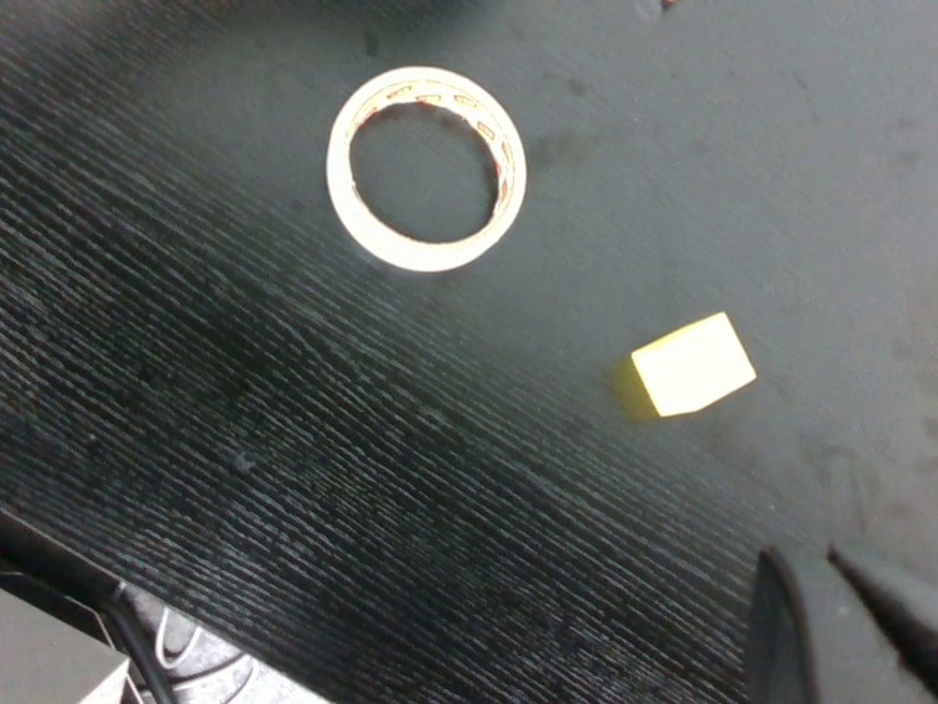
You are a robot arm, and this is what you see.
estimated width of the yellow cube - 39 millimeters.
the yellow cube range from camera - 420 millimeters.
